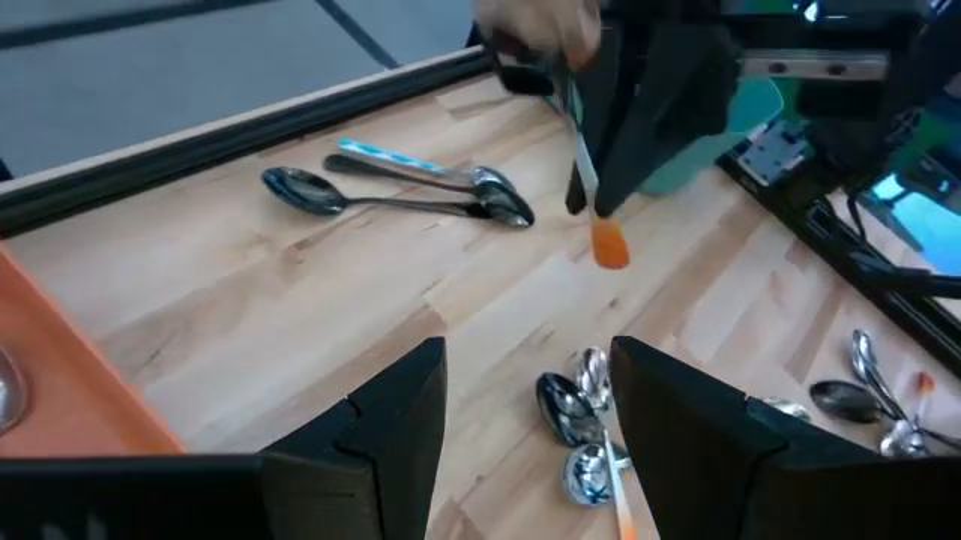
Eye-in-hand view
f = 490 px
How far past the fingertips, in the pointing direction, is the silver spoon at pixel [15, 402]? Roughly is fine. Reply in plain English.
Approx. 13 cm.
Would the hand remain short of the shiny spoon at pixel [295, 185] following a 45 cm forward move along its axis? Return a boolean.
false
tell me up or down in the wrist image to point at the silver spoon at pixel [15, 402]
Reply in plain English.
Down, as the camera sees it.
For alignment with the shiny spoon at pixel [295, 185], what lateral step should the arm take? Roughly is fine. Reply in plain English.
Should be 16 cm to the left.
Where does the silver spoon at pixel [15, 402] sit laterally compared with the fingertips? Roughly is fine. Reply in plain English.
27 cm to the left or so.
